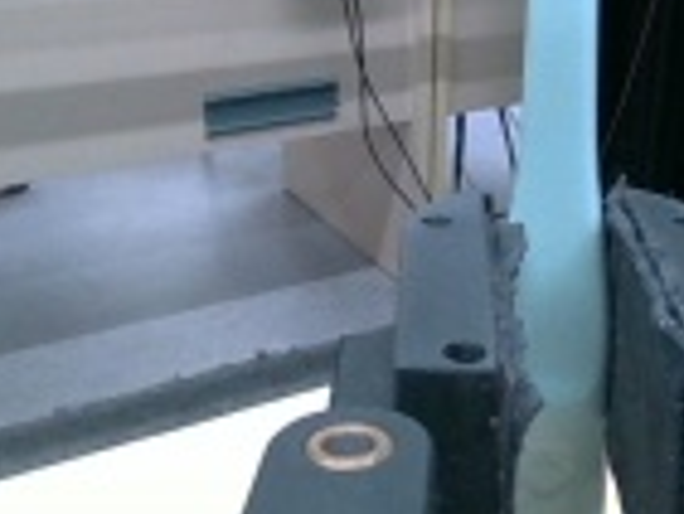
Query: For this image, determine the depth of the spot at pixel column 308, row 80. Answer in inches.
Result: Close to 63.3 inches.
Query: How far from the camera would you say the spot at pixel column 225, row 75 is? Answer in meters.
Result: Maybe 1.548 meters.
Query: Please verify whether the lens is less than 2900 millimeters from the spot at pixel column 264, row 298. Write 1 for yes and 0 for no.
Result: 1
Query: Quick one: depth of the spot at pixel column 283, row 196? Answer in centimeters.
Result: The camera is 226.7 centimeters from the spot at pixel column 283, row 196.
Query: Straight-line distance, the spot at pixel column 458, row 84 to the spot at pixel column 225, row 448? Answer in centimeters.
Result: Best guess: 133.1 centimeters.
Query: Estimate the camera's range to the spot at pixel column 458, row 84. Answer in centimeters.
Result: About 171.3 centimeters.
